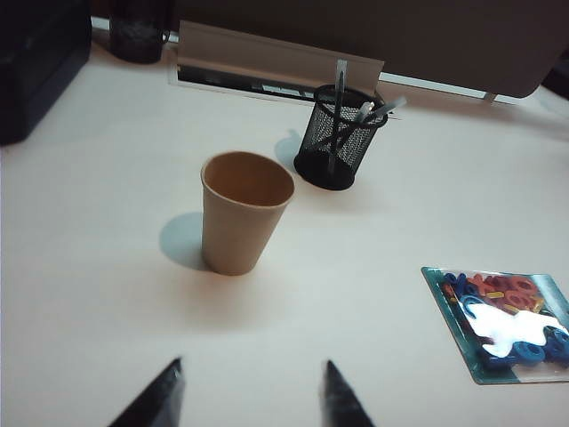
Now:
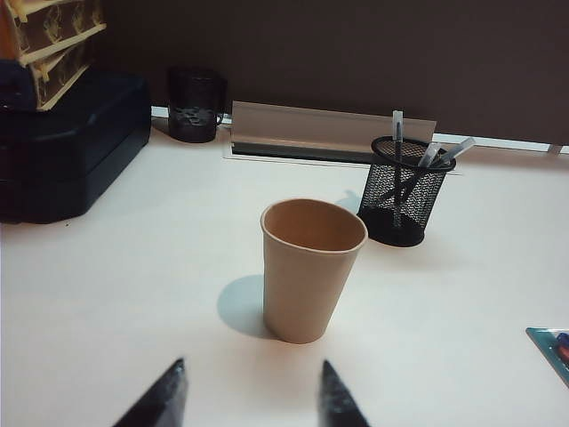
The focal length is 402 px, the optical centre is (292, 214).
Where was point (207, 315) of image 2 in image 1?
[150, 249]
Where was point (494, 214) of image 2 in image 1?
[420, 162]
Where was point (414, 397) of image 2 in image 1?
[322, 321]
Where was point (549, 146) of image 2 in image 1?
[485, 93]
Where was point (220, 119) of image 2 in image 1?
[165, 37]
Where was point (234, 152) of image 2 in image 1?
[180, 78]
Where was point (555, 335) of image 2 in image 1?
[443, 274]
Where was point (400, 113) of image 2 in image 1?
[344, 62]
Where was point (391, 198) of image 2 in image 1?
[328, 145]
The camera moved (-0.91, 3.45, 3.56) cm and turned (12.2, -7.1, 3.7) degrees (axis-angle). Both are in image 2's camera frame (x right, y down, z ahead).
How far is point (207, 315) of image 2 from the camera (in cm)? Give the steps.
Same point in image 1: (150, 249)
Lens distortion: small
Without the rotation = (150, 249) rotated by (-12.2, 7.1, -3.7) degrees = (204, 343)
Shift in y = 343 − 315 = 28 px
Pixels from centre = 343 − 214 = 129 px
Depth = (focal length × move down − pixels from centre × move ahead) ÷ shift = (402 × 3.45 − 129 × 3.56) ÷ 28 = (1386.9 − 459.24) ÷ 28 = 927.66 ÷ 28 = 33.1 cm
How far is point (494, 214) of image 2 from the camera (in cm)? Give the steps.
Same point in image 1: (420, 162)
Lens distortion: small
Without the rotation = (420, 162) rotated by (-12.2, 7.1, -3.7) degrees = (475, 237)
Shift in y = 237 − 214 = 23 px
Pixels from centre = 237 − 214 = 23 px
Depth = (focal length × move down − pixels from centre × move ahead) ÷ shift = (402 × 3.45 − 23 × 3.56) ÷ 23 = (1386.9 − 81.88) ÷ 23 = 1305.02 ÷ 23 = 56.7 cm
